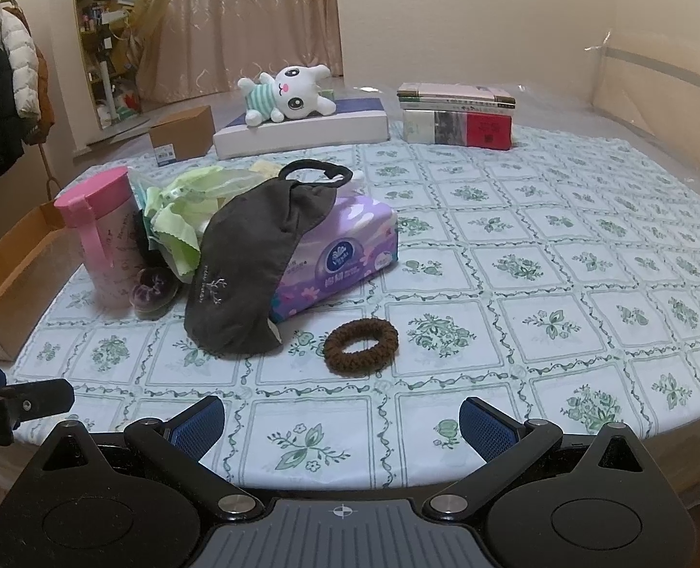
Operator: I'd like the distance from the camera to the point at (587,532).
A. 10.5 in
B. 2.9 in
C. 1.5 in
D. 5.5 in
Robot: C
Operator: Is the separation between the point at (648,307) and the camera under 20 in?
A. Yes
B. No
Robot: A
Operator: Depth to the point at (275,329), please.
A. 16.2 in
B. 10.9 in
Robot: B
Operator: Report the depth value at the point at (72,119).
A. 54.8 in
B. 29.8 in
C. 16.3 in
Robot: A
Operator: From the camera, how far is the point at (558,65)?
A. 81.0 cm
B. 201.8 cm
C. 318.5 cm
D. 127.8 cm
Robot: D
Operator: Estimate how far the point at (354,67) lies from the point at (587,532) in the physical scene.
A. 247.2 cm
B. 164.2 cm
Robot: B
